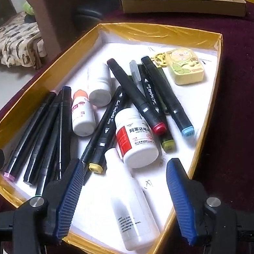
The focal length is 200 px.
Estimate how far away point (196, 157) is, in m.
0.15
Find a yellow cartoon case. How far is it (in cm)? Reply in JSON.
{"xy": [186, 65], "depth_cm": 25.7}
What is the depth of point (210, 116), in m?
0.20
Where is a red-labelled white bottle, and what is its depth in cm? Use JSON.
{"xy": [137, 140], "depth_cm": 17.8}
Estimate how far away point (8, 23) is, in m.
2.13
